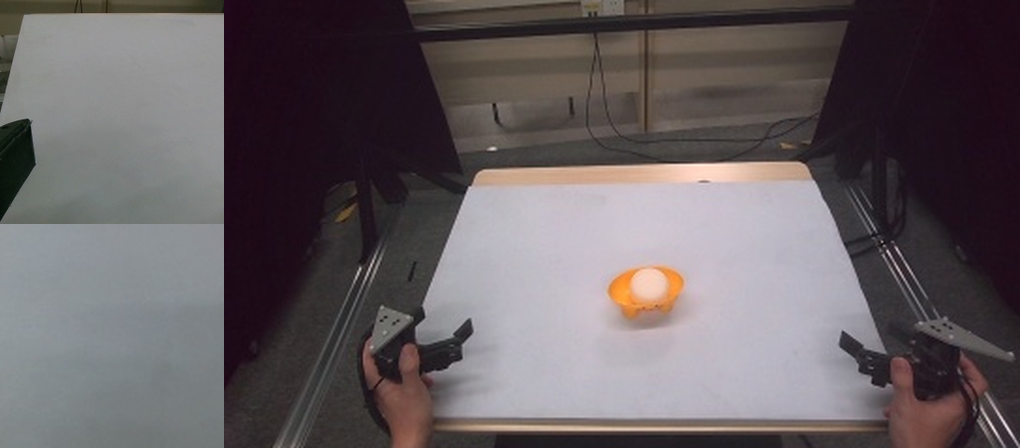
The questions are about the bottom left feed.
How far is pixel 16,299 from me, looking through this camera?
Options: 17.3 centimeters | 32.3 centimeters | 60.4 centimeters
17.3 centimeters
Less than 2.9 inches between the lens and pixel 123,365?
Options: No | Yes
No
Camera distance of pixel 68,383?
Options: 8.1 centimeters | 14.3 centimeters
14.3 centimeters
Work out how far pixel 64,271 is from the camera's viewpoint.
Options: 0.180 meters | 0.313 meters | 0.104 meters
0.180 meters
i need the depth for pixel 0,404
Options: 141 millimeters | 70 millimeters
141 millimeters
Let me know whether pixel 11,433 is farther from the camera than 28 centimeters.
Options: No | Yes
No
